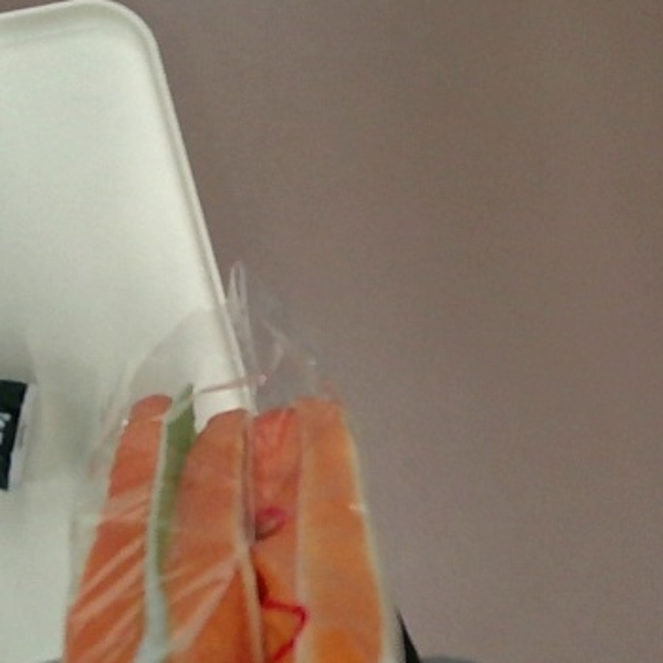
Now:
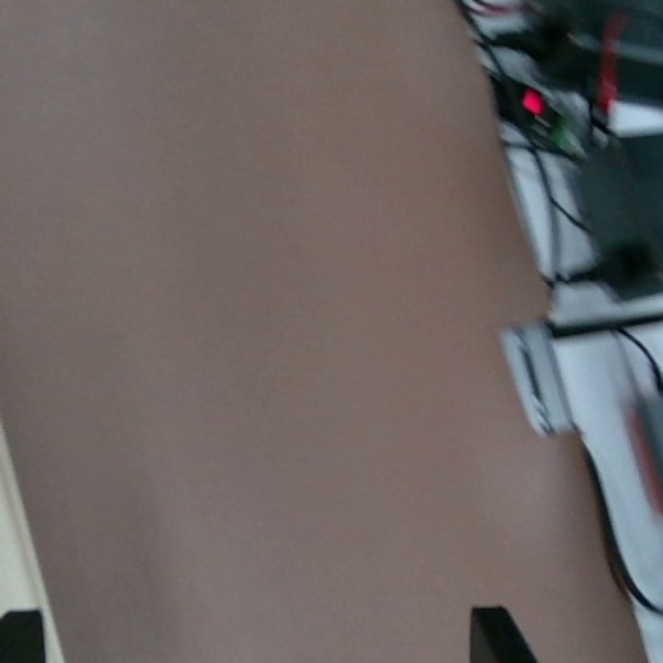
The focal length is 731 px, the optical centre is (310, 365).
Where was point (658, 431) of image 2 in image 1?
out of view
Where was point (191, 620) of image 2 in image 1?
[407, 493]
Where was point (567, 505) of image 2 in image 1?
out of view
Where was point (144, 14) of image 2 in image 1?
out of view
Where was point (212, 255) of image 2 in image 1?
[433, 110]
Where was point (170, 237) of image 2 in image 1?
[389, 89]
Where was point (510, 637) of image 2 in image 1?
on the gripper
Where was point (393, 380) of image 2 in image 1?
[626, 253]
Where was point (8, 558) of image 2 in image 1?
hidden
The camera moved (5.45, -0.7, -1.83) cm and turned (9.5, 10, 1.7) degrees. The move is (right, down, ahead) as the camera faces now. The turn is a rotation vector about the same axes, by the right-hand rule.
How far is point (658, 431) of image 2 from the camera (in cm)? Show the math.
In image 1: out of view, so can't triangulate
Depth by eye ~ 52.0 cm
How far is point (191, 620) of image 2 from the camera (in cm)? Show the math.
In image 1: (407, 493)
Lens distortion: small
With the camera's turn undone = (407, 493) rotated by (-9.5, -10, -1.7) degrees = (286, 620)
Disparity in x = 286 - 191 = 95 px
Pixels from centre = 286 - 310 = -24 px
Depth = (focal length * move right - pixels from centre * move ahead) / disparity = (731 * 5.45 - (-24) * (-1.83)) / 95 = (3983.95 - 43.92) / 95 = 3940.03 / 95 = 41.5 cm
